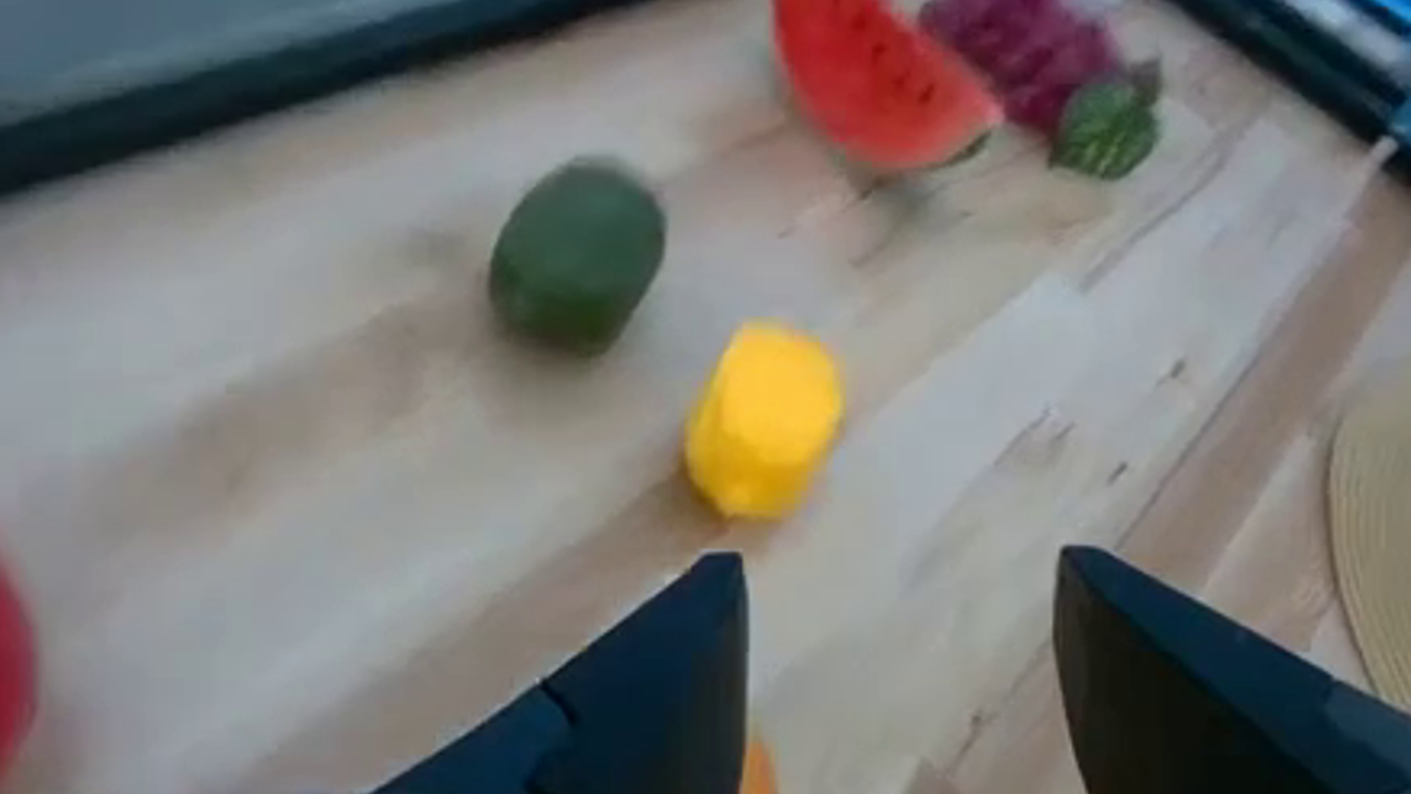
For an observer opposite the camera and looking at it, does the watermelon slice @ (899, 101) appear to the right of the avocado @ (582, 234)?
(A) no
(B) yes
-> (A)
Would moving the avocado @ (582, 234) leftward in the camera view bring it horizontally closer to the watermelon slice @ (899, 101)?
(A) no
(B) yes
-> (A)
